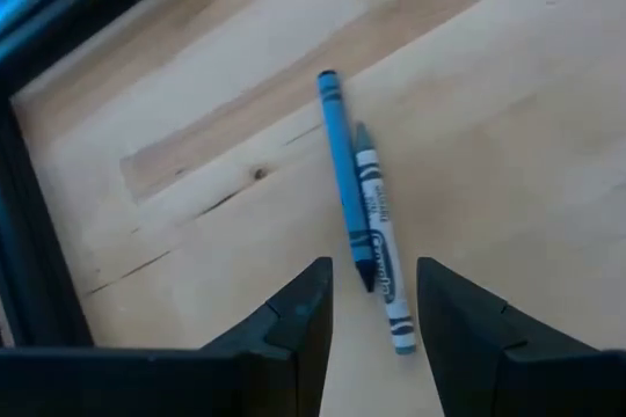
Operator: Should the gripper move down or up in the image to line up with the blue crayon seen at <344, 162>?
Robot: up
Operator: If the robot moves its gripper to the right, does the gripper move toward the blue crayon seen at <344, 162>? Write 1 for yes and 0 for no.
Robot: 0
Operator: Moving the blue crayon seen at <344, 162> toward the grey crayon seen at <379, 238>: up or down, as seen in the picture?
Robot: down
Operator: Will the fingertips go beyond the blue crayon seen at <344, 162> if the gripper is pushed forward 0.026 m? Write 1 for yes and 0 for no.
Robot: 0
